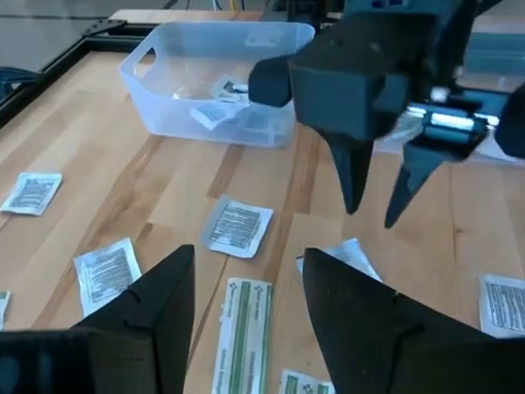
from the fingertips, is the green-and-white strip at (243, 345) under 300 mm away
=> Yep.
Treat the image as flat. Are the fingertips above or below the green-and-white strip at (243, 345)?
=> Above.
